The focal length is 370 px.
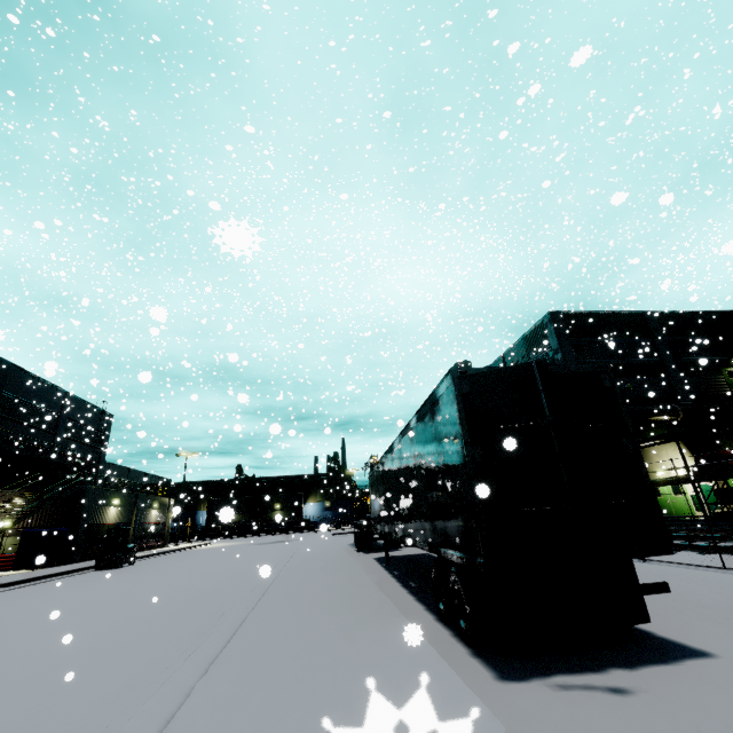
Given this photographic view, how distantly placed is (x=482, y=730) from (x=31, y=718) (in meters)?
4.67

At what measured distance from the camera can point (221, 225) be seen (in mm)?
1266

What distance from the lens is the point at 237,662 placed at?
4.22m

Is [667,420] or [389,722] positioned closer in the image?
[389,722]

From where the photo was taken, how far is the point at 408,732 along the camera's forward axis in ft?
8.46

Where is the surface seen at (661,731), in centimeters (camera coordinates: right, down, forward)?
(256, 317, 318)

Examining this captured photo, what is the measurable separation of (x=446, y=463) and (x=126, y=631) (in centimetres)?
697

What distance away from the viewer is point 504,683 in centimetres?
427

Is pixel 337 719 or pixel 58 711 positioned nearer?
pixel 337 719

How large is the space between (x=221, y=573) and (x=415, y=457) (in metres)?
11.6

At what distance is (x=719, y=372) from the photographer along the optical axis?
28.0 metres

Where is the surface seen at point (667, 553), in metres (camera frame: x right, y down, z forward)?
(4.13, 2.57, 5.04)

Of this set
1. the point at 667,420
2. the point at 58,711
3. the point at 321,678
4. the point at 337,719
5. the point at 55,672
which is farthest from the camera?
the point at 667,420

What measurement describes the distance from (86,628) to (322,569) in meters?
6.05

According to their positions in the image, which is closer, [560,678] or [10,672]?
[560,678]

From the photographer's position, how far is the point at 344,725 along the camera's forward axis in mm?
2723

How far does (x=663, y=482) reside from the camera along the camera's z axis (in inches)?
744

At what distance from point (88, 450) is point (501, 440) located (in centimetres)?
4744

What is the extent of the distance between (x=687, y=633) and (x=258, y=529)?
219ft

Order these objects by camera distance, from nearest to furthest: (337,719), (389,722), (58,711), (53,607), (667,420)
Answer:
(389,722) → (337,719) → (58,711) → (53,607) → (667,420)

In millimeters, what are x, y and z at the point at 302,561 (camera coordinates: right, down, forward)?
(-2500, 7680, 14414)

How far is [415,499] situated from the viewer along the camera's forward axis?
8711mm

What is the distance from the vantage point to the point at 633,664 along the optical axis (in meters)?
4.51
